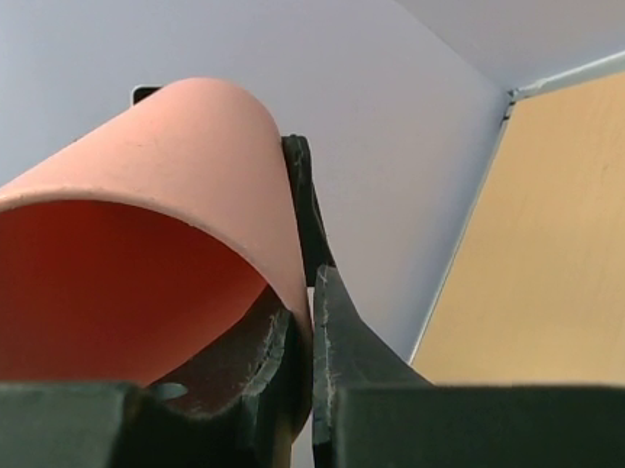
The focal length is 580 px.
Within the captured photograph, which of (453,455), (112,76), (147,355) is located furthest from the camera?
(112,76)

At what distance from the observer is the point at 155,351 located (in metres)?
0.18

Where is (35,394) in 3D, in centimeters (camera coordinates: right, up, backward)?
(-1.7, -1.0, -3.5)

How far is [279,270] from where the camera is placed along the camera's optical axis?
119 mm

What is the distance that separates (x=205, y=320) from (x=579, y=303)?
21.88 inches

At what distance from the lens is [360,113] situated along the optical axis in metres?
0.82

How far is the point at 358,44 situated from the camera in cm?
82.0

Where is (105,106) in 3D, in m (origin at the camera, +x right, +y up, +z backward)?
(-0.246, 0.152, -0.679)

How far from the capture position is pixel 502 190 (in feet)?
2.78

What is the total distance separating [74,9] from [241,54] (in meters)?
0.20

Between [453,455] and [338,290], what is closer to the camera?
[453,455]

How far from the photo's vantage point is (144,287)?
19.6 cm

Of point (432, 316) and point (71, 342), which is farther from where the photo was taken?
point (432, 316)

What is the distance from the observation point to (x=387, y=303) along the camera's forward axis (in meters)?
0.85

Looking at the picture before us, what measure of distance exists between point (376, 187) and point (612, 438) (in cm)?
81.5

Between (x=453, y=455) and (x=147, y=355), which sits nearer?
(x=453, y=455)

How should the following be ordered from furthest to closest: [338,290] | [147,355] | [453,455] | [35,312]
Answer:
[147,355]
[35,312]
[338,290]
[453,455]

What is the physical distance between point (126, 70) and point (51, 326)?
1.958 feet

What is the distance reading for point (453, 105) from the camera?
892mm

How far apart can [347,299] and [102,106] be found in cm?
63.5

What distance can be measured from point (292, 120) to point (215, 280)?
0.60 meters

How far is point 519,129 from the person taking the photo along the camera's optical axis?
88.3 centimetres

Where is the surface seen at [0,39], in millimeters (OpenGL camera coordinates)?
(-347, 216, -633)
